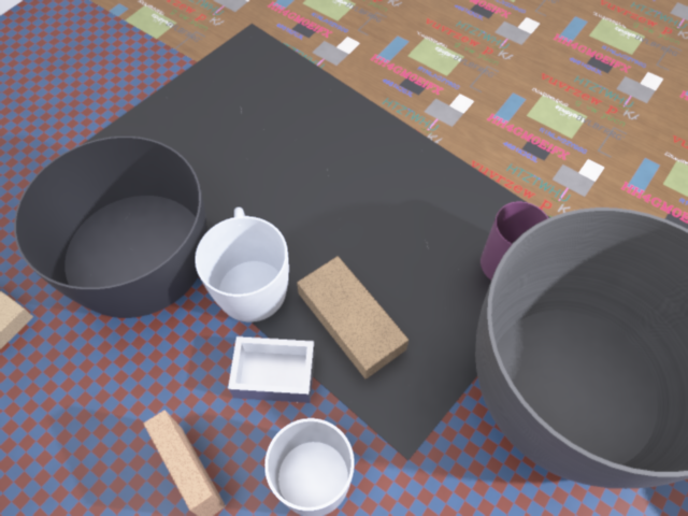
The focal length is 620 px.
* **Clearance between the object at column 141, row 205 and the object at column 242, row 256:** 0.6 cm
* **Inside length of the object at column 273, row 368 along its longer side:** 7.3 cm
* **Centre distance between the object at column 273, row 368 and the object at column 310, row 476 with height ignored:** 12.1 cm
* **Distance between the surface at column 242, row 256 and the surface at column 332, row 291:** 12.7 cm
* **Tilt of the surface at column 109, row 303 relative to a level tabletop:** 83°
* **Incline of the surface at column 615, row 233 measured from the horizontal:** 88°
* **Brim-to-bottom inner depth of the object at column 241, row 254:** 8.6 cm
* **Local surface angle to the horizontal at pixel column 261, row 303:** 86°
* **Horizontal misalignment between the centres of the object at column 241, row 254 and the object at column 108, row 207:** 15.7 cm
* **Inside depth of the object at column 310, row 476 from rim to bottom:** 7.3 cm
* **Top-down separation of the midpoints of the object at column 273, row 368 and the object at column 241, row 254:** 11.2 cm
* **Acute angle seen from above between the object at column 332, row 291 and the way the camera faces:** 36°
